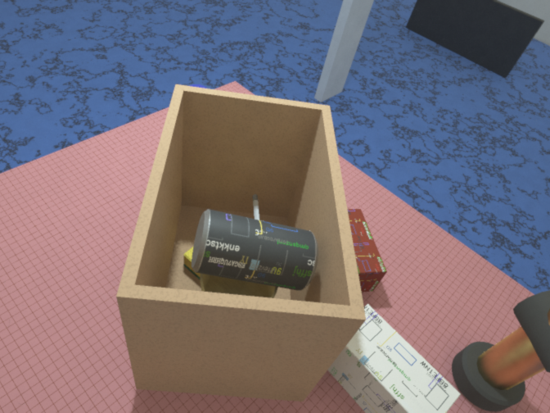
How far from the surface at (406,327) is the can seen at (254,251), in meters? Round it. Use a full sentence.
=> The distance of the can seen at (254,251) from the surface at (406,327) is about 0.31m.
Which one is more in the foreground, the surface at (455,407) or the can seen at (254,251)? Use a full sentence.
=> Between the surface at (455,407) and the can seen at (254,251), the one that comes first in depth is the can seen at (254,251).
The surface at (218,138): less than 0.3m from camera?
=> No
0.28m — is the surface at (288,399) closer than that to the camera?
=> No
